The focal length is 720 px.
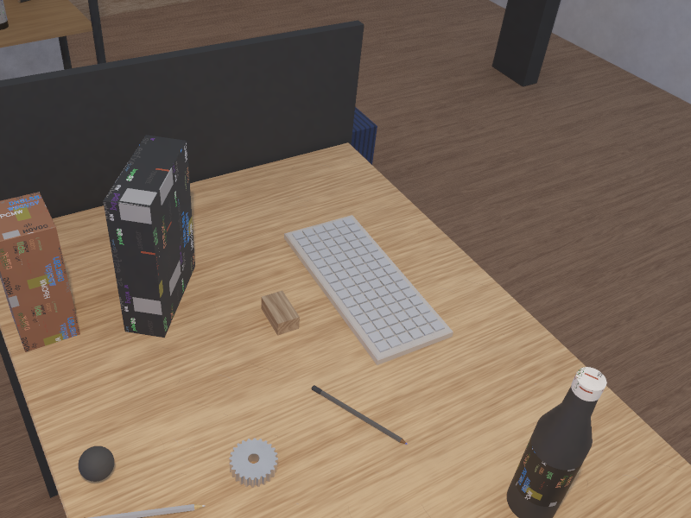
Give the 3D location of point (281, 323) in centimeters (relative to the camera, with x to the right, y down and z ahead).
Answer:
(-9.1, 9.1, 101.5)

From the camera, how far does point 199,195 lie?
1261mm

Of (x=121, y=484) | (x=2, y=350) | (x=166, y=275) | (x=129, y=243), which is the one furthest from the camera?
(x=2, y=350)

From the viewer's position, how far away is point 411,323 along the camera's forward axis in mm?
1047

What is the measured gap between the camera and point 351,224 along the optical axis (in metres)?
1.21

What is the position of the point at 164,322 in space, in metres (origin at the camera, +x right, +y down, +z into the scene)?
(-0.251, 0.088, 0.993)

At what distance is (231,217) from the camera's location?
4.013ft

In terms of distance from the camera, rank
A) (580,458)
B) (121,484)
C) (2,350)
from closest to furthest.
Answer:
1. (580,458)
2. (121,484)
3. (2,350)

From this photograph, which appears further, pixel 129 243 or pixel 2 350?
pixel 2 350

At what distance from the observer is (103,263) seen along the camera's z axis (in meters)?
1.11

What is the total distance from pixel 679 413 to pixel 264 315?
142.2 cm

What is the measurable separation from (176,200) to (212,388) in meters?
0.26

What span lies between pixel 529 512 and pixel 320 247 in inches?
20.46

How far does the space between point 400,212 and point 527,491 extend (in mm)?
588

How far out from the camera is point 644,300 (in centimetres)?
231.0

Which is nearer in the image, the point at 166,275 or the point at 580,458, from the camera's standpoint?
the point at 580,458

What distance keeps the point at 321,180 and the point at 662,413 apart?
125.2cm

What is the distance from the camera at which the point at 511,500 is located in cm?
84.7

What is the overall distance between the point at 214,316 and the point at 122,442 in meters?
0.24

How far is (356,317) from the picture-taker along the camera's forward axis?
3.434 feet

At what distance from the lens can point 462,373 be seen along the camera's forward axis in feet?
3.30

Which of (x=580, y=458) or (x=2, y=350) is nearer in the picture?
(x=580, y=458)

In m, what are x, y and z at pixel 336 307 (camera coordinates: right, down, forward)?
(-0.014, 0.073, 1.073)
